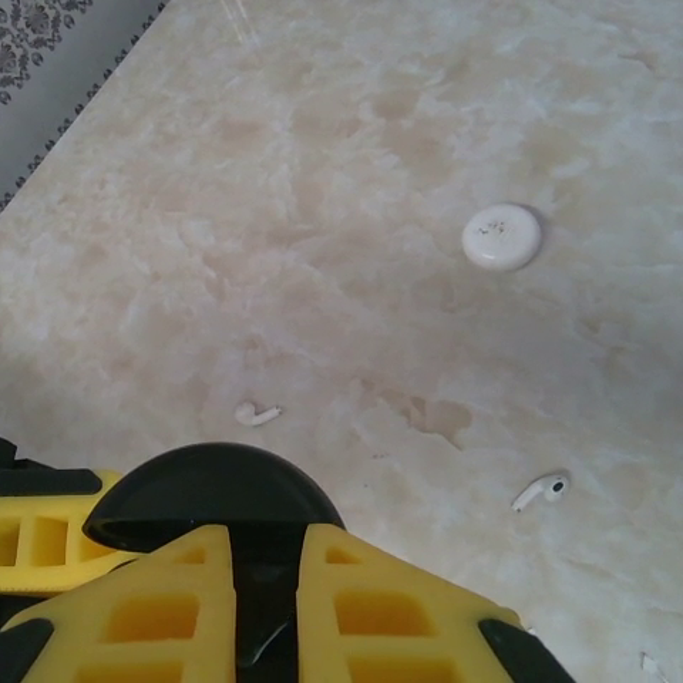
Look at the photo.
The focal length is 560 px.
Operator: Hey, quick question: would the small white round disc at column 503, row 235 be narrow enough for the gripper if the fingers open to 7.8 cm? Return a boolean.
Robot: True
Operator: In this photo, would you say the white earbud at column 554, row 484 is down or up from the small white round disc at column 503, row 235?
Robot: Down.
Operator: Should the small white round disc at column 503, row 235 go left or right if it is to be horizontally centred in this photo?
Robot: Left.
